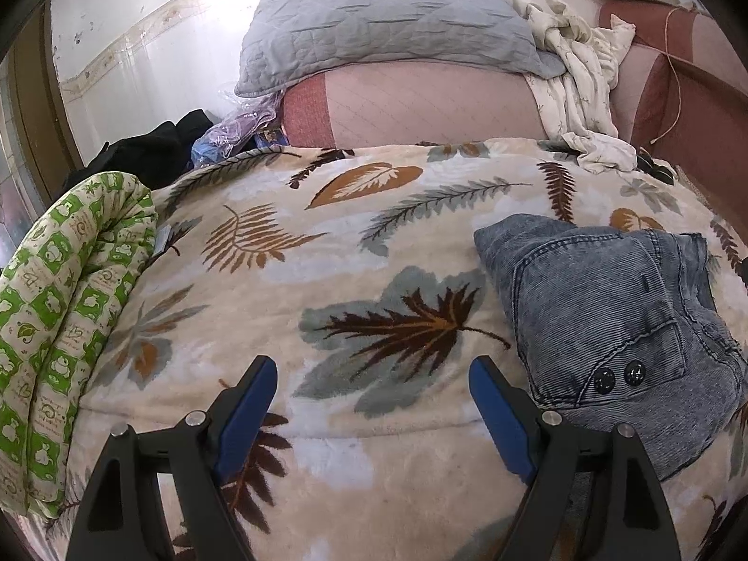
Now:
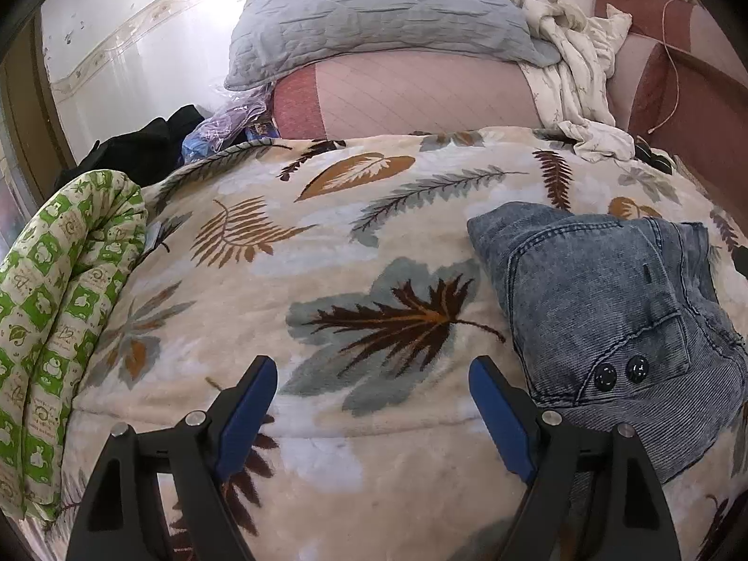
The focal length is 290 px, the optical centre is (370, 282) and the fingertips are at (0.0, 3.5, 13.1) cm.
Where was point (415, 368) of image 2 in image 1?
[423, 373]
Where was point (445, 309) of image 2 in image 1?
[452, 316]
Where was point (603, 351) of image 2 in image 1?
[602, 356]
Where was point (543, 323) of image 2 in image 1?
[545, 330]
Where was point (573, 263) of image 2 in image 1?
[574, 274]
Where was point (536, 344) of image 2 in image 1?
[538, 350]
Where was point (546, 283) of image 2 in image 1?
[549, 292]
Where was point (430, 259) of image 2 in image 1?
[438, 268]
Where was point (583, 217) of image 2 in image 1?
[585, 229]
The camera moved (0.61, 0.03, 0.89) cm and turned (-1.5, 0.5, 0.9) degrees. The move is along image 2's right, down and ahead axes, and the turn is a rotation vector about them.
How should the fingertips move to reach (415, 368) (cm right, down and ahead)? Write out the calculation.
Match in image 1: (423, 373)
Lens distortion: small
Corrected for the turn = (423, 373) rotated by (1.5, -0.5, -0.9) degrees = (421, 364)
Parallax in x = 421 - 415 = 6 px, too small to triangulate
Estimated depth: about 17.5 cm
Right of the camera: about 2.8 cm
Down from the camera: about 5.4 cm
Offset = (right, down, depth) - fingertips = (2.8, 5.4, 17.5) - (0.0, 3.5, 13.1) = (2.8, 1.9, 4.4) cm
Would the fingertips close on that exact spot? no
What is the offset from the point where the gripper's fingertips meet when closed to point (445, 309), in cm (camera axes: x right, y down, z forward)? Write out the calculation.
Match in image 1: (452, 316)
Lens distortion: small
Corrected for the turn = (452, 316) rotated by (1.5, -0.5, -0.9) degrees = (450, 307)
Parallax in x = 450 - 445 = 5 px, too small to triangulate
Estimated depth: about 20.5 cm
Right of the camera = (x - centre x) * depth / focal length = (445 - 370) * 20.5 / 290 = 5.3 cm
Down from the camera = (y - centre y) * depth / focal length = (309 - 282) * 20.5 / 290 = 1.9 cm
Offset = (right, down, depth) - fingertips = (5.3, 1.9, 20.5) - (0.0, 3.5, 13.1) = (5.3, -1.6, 7.4) cm
Would the fingertips close on that exact spot? no
